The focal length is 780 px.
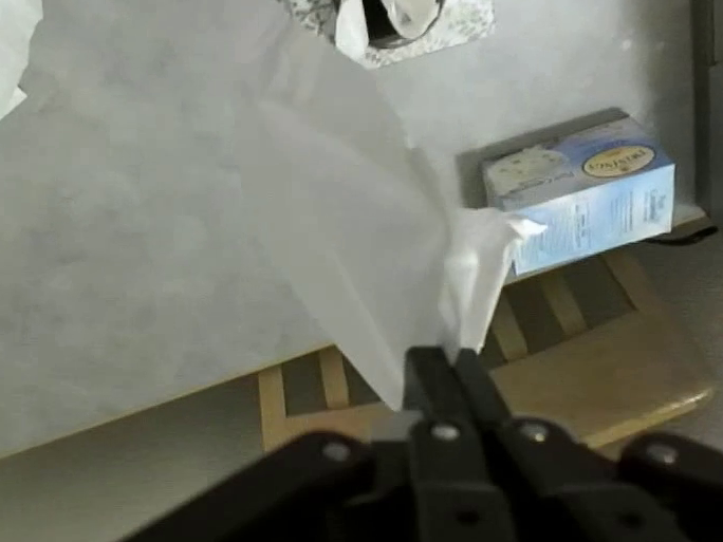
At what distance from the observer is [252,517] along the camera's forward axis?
0.331ft

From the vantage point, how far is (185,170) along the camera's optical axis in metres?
0.644

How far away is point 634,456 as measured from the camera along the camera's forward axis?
0.400 ft

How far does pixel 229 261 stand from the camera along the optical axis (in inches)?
28.03

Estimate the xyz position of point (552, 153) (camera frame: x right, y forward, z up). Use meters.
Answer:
(0.155, 0.652, 0.095)

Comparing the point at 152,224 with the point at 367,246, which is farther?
the point at 152,224

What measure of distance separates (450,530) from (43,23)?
552mm

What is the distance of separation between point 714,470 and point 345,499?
5.5 centimetres

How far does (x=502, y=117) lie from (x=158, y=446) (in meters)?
0.593

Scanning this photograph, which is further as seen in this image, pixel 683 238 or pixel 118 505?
pixel 118 505

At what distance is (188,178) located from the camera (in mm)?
649

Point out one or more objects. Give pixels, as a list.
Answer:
- white tissue [350,213]

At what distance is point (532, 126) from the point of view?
0.664 meters

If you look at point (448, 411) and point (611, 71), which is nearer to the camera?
point (448, 411)

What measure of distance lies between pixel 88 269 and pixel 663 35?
51.8 cm

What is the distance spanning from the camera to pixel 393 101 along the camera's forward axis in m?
0.634

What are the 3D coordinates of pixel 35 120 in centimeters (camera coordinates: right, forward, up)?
(-25.4, 59.4, 11.7)

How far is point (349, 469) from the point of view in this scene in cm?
11.5
